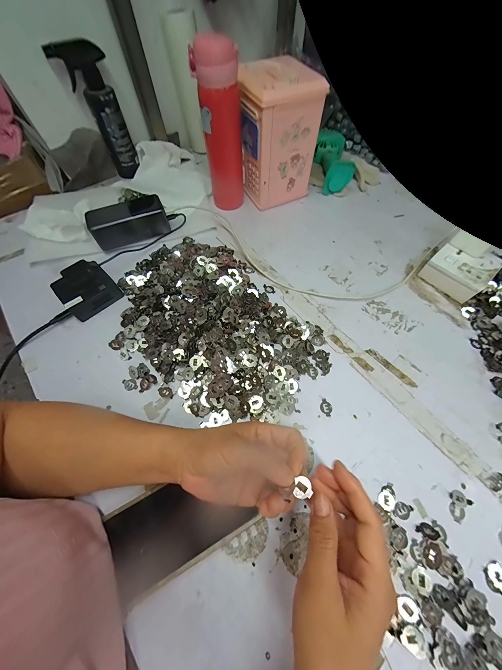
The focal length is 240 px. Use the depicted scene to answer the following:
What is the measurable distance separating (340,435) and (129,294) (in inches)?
15.32

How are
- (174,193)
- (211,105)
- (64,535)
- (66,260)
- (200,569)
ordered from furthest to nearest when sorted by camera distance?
(174,193) > (66,260) > (211,105) > (200,569) > (64,535)

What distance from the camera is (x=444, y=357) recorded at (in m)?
0.353

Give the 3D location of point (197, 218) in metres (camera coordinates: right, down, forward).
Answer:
(-0.109, -0.236, 0.480)

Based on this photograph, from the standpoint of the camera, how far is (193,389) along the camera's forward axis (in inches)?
12.81

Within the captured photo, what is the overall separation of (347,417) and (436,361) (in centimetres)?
16.5

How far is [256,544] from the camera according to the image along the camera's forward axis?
0.253m

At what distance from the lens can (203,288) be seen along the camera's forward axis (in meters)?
0.374

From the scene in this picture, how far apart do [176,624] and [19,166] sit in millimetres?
773

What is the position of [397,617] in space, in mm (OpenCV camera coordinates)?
(140, 270, 227)

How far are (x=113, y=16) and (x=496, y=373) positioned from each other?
2.729 feet

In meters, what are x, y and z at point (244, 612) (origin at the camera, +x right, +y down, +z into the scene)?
(-0.006, 0.268, 0.229)

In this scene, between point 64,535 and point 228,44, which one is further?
point 228,44

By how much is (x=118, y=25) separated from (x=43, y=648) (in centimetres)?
76.9

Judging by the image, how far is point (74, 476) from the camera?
240mm

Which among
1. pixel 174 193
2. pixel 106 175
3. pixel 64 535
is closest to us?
pixel 64 535

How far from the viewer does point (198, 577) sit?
235 mm

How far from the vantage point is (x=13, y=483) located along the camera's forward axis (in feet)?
0.768

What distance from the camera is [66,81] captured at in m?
0.462

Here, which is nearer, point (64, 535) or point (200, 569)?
point (64, 535)

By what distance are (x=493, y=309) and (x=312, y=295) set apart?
29.2cm

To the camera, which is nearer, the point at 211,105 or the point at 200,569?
the point at 200,569

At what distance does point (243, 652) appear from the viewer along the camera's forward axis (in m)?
0.217
